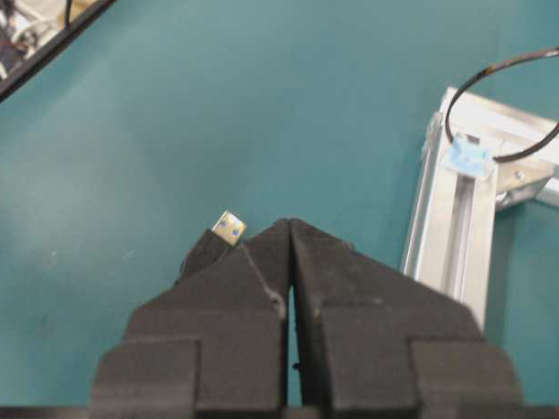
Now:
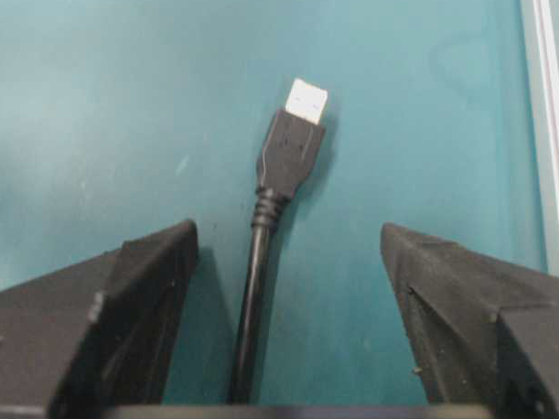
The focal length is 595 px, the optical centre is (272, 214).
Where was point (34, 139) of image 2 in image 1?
[30, 214]
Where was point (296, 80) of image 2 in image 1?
[225, 212]
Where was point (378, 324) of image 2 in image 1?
hidden
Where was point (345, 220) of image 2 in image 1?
hidden
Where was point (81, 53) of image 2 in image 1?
[83, 162]
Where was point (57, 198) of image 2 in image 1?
[32, 258]
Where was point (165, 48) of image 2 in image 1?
[143, 171]
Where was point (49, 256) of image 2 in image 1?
[14, 297]
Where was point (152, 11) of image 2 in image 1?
[142, 143]
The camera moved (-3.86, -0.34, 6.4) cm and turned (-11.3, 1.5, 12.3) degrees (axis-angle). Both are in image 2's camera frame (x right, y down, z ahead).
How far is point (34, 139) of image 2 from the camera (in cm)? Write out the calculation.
Match in image 1: (30, 214)
Lens distortion: small
Corrected for the turn = (30, 214) rotated by (11.3, -1.5, -12.3) degrees = (2, 150)
Disparity in x = 2 − 34 = -32 px
Pixels from centre = 2 − 272 = -270 px
Depth = (focal length × move right − pixels from centre × move ahead) / disparity = (595 × (-3.86) − (-270) × 6.4) / (-32) = (-2296.7 − (-1728)) / (-32) = -568.7 / (-32) = 17.8 cm
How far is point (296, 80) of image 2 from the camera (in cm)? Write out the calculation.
Match in image 1: (225, 212)
Lens distortion: small
Corrected for the turn = (225, 212) rotated by (11.3, -1.5, -12.3) degrees = (196, 106)
Disparity in x = 196 − 296 = -100 px
Pixels from centre = 196 − 272 = -76 px
Depth = (focal length × move right − pixels from centre × move ahead) / disparity = (595 × (-3.86) − (-76) × 6.4) / (-100) = (-2296.7 − (-486.4)) / (-100) = -1810.3 / (-100) = 18.1 cm
